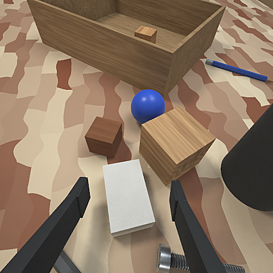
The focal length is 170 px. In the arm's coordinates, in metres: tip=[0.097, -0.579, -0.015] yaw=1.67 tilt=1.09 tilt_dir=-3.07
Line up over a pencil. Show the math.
Pencil: pixel (238, 71)
Where the gripper would land, going straight down: (129, 190)
Error right in the picture ≈ 0.175 m
Error up in the picture ≈ 0.231 m
Picture right, in the arm's axes = (cos(yaw), sin(yaw)) = (cos(1.67), sin(1.67)) = (-0.099, 0.995)
Picture up, in the arm's axes = (-sin(yaw), cos(yaw)) = (-0.995, -0.099)
Move = error right × picture right + error up × picture up = 0.175 × (-0.099, 0.995) + 0.231 × (-0.995, -0.099) = (-0.247, 0.151) m
Goal = tip + move = (0.097, -0.579) + (-0.247, 0.151) = (-0.150, -0.428) m
Length of the move = √((-0.247)² + 0.151²) = 0.289 m
Lined up already (within 0.02 m)? 0.289 ≥ 0.02, so no
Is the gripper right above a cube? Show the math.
Cube: pixel (174, 144)
Where the gripper would land, going straight down: (129, 190)
Error right in the picture ≈ 0.036 m
Error up in the picture ≈ 0.034 m
Picture right, in the arm's axes = (cos(yaw), sin(yaw)) = (cos(1.67), sin(1.67)) = (-0.099, 0.995)
Picture up, in the arm's axes = (-sin(yaw), cos(yaw)) = (-0.995, -0.099)
Move = error right × picture right + error up × picture up = 0.036 × (-0.099, 0.995) + 0.034 × (-0.995, -0.099) = (-0.037, 0.032) m
Goal = tip + move = (0.097, -0.579) + (-0.037, 0.032) = (0.060, -0.547) m
Length of the move = √((-0.037)² + 0.032²) = 0.049 m
Lined up (within 0.02 m)? 0.049 ≥ 0.02, so no
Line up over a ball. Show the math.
Ball: pixel (147, 106)
Where the gripper would land, going straight down: (129, 190)
Error right in the picture ≈ 0.012 m
Error up in the picture ≈ 0.091 m
Picture right, in the arm's axes = (cos(yaw), sin(yaw)) = (cos(1.67), sin(1.67)) = (-0.099, 0.995)
Picture up, in the arm's axes = (-sin(yaw), cos(yaw)) = (-0.995, -0.099)
Move = error right × picture right + error up × picture up = 0.012 × (-0.099, 0.995) + 0.091 × (-0.995, -0.099) = (-0.092, 0.003) m
Goal = tip + move = (0.097, -0.579) + (-0.092, 0.003) = (0.005, -0.576) m
Length of the move = √((-0.092)² + 0.003²) = 0.092 m
Lined up already (within 0.02 m)? 0.092 ≥ 0.02, so no
